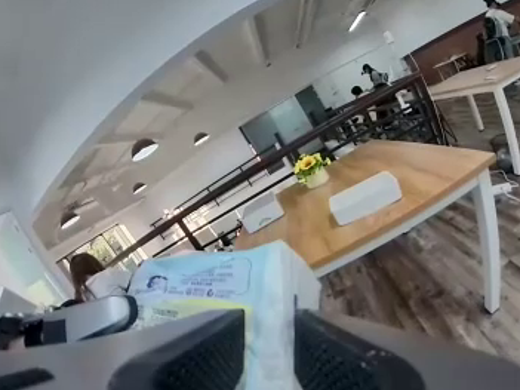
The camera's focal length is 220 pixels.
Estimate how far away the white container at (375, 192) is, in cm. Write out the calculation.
Physical span ≈ 21.3 cm
Edge pixels: (332, 214), (396, 183)
Span in the image = √((396 − 332)² + (214 − 183)²) = 71 px
Depth = focal length × physical span / span in the image = 220 × 21.3 / 71 = 66.0 cm
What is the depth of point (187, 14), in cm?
151.3
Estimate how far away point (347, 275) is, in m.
1.527
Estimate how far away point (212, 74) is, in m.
5.383
